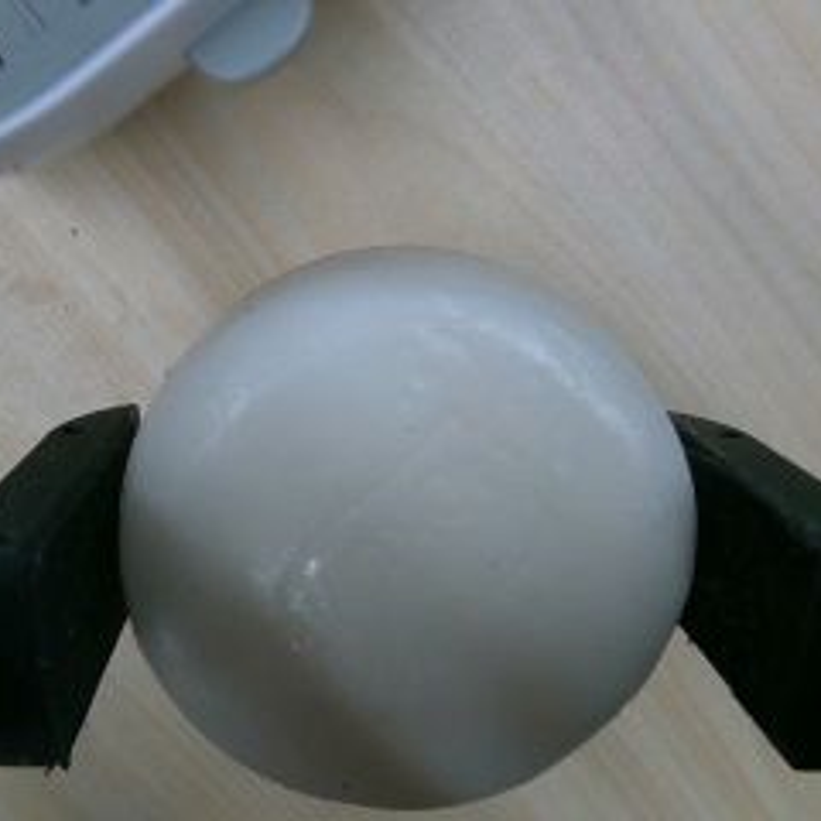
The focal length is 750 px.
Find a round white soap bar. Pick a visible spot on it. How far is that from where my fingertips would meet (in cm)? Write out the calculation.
Where the fingertips would meet: at (385, 467), depth ≈ 11.2 cm
Round white soap bar: at (412, 504), depth ≈ 7.6 cm
Ahead = object depth − fingertip depth = 7.6 − 11.2 = -3.6 cm
Right of the fingertips ≈ 0.0 cm
Down from the fingertips ≈ 0.1 cm
Total distance = √(ahead² + right² + down²) = √((-3.6)² + 0.0² + 0.1²) = 3.6 cm
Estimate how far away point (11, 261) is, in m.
0.15
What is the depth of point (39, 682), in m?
0.07
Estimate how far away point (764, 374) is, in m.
0.16
